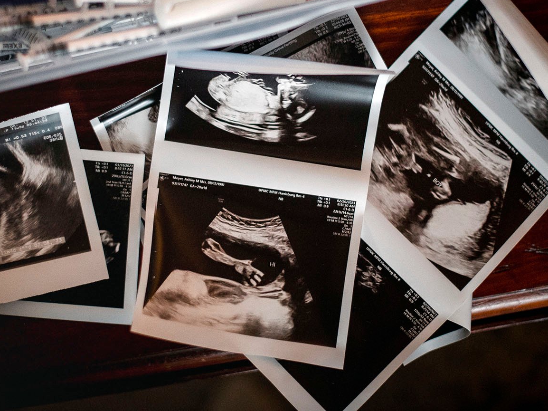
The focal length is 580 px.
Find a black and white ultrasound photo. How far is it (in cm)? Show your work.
Location: (447, 172)
Edges: (399, 73), (490, 258)
Apparent size = √((490 − 399)² + (258 − 73)²) = 206 px
True size ≈ 11.6 cm
Distance from the camera = focal length × true size / apparent size = 580 × 11.6 / 206 = 32.7 cm
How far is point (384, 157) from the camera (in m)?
0.323
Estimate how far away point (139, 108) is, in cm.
32.0
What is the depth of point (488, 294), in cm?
32.6
